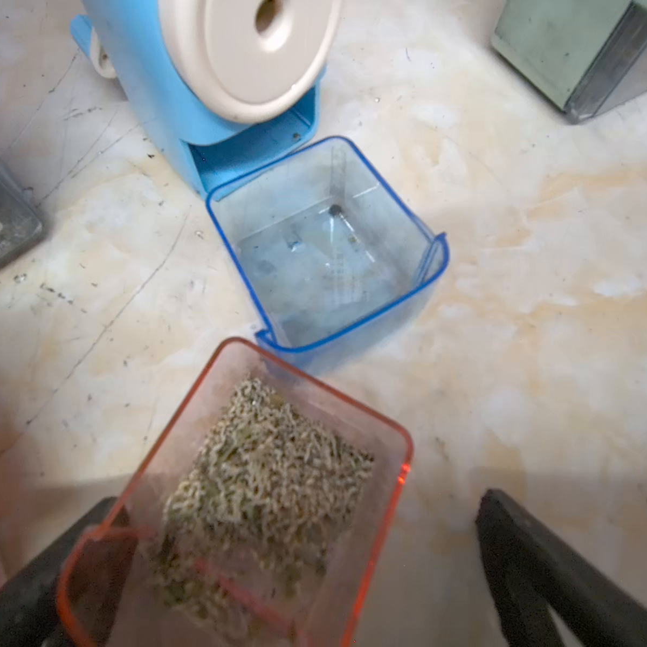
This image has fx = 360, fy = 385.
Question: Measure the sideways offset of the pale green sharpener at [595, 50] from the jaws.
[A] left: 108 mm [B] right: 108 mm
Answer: [B] right: 108 mm

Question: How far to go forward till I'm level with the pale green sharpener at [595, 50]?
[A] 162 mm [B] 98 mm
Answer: [B] 98 mm

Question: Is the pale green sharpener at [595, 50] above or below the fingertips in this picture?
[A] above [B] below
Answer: [A] above

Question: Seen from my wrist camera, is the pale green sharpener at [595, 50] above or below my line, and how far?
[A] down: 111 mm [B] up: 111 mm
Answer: [B] up: 111 mm

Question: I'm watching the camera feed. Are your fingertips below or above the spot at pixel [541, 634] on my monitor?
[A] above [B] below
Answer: [A] above

